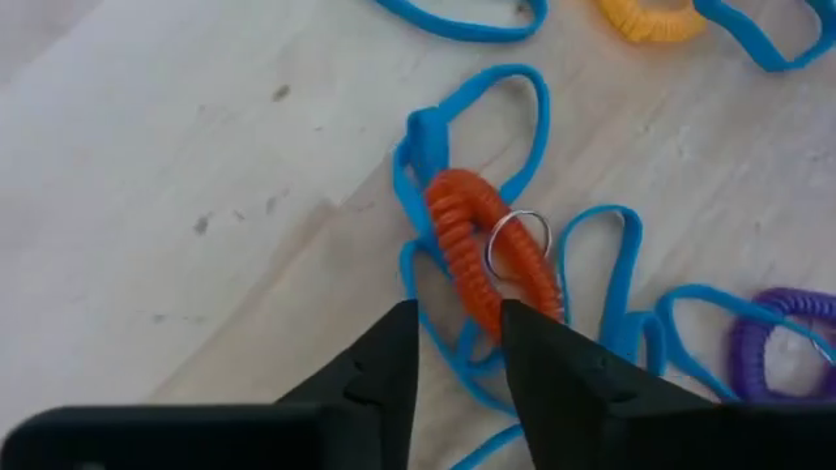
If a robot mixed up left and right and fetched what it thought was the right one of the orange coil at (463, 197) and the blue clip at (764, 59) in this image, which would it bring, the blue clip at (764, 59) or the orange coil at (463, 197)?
the orange coil

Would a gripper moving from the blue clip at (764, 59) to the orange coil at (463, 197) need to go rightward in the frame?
no

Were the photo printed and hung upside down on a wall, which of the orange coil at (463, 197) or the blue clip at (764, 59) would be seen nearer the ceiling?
the orange coil

